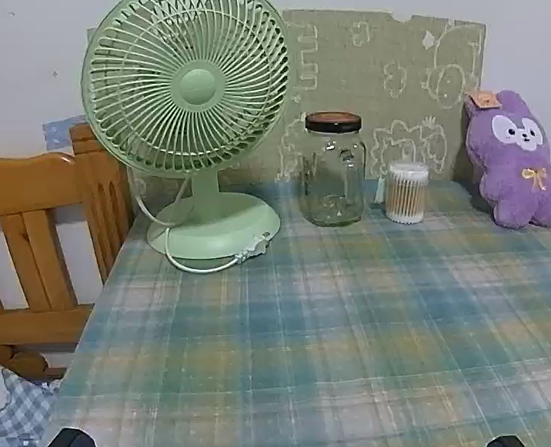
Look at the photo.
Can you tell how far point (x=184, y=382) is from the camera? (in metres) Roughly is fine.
around 0.36 m
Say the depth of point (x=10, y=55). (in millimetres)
around 612 mm
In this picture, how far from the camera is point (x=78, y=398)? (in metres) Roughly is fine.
around 0.34 m
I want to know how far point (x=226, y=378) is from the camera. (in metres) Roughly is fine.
around 0.37 m
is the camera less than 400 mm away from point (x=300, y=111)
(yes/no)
no
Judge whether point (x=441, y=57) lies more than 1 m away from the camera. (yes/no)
no
